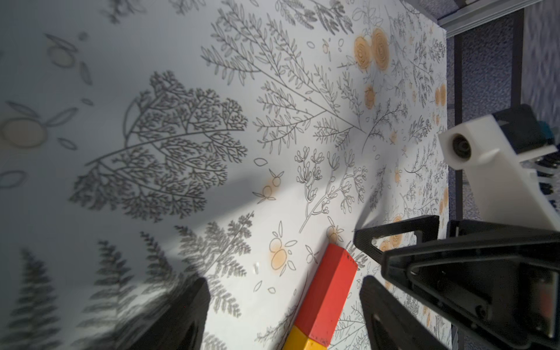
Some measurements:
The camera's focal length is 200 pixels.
Forward distance along the approach axis, fingertips to the red block, in centimetres?
Answer: 2.8
I'd like to know the vertical offset, gripper frame, from my fingers' line to the red block. Use centimetres.
Answer: 4.6 down
what sideways move puts the gripper in line with the red block, in centimetres?
Answer: 3.2 right
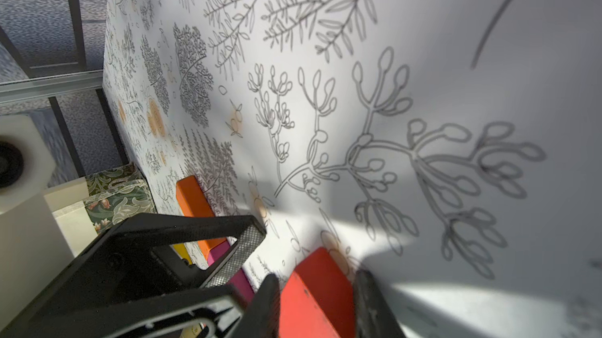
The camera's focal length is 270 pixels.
I'd like to know the vertical offset, gripper frame, from my fingers' line to the red block at pixel 316,304. Use centimetres.
Answer: 0.6 down
